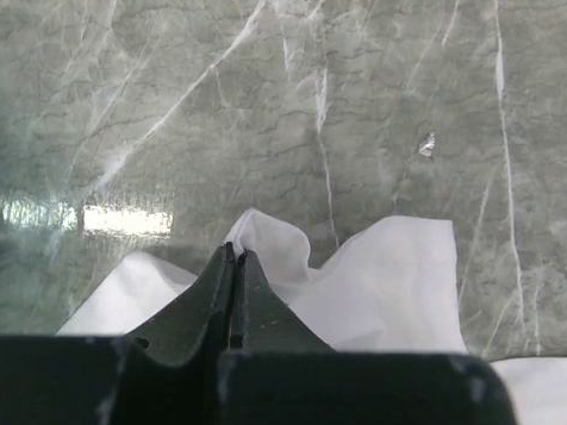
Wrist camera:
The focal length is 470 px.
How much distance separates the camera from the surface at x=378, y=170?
About 24 centimeters
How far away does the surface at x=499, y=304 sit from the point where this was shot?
About 25 centimeters
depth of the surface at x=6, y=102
About 21 centimeters
